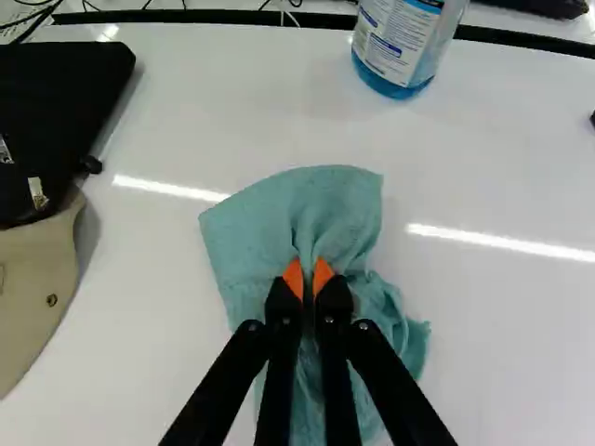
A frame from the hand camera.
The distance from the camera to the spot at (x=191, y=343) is 200 mm.
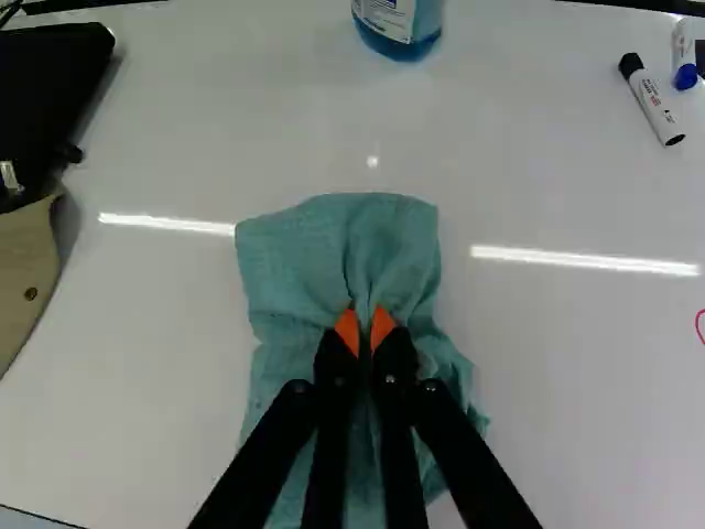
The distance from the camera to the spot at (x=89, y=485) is 185 mm.
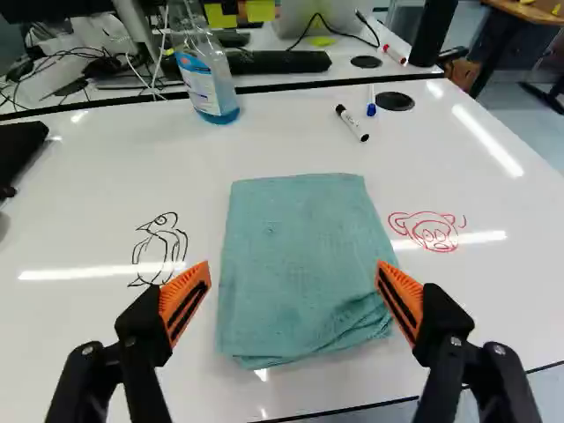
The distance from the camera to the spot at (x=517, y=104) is 2049 mm.
